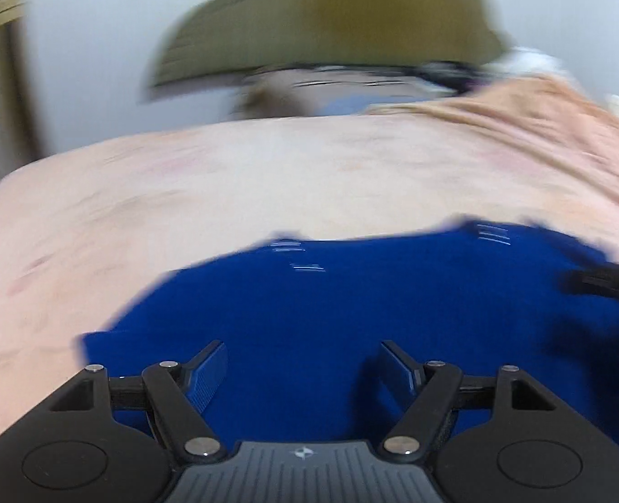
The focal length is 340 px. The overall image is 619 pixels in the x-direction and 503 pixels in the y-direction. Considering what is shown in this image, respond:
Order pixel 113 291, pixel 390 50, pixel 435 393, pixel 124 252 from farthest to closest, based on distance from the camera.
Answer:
pixel 390 50 > pixel 124 252 > pixel 113 291 > pixel 435 393

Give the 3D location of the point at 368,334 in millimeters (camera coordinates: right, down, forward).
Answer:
(35, 49, 195)

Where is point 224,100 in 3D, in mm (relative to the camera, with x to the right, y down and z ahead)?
(-319, -577, 1176)

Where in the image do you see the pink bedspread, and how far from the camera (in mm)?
[171,191], 334 mm

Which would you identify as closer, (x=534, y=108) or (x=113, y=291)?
(x=113, y=291)

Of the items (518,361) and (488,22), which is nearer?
(518,361)

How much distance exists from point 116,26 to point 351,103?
862 mm

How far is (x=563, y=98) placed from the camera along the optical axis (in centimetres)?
56.3

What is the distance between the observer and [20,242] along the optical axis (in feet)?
0.853

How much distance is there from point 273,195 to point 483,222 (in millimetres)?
204

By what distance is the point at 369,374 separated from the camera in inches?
6.73

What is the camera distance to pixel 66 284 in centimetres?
22.0

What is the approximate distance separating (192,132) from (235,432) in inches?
18.10

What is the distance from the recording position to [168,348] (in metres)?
0.176

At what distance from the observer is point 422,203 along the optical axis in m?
0.328

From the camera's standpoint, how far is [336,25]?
3.725 ft

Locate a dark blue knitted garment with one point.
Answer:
[352, 308]

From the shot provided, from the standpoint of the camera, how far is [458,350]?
18.2 centimetres

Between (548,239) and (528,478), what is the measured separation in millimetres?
316
